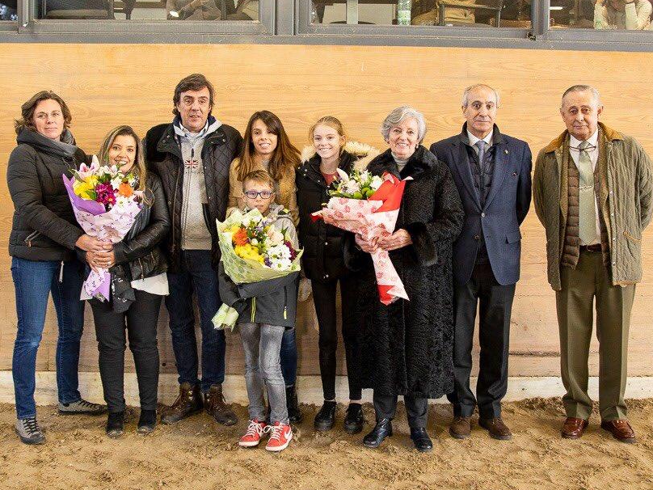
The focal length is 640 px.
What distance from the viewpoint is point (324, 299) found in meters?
3.21

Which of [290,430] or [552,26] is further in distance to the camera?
[552,26]

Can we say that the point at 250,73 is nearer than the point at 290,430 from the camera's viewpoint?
No

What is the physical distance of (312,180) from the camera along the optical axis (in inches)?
124

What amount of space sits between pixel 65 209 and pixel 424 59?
211cm

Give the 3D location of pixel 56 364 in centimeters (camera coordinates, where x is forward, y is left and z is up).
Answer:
(346, 146, -64)

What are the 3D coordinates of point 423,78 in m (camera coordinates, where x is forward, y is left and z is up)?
(3.67, -0.55, 0.95)

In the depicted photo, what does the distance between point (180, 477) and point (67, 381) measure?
3.53 ft

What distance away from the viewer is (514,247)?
10.1 ft

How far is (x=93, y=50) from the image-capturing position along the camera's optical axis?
12.0 ft

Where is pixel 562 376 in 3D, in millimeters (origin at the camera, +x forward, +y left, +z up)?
(3231, -1193, -663)

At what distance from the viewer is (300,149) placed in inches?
144

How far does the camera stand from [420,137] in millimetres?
2972

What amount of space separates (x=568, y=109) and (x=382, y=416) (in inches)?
68.2

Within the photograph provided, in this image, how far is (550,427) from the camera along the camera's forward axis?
3.29 meters

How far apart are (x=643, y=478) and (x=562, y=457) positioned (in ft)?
1.12

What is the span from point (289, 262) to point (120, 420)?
118cm

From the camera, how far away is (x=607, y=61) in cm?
369

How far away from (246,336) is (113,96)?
165cm

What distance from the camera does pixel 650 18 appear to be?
3793 millimetres

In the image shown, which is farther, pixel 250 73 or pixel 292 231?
pixel 250 73
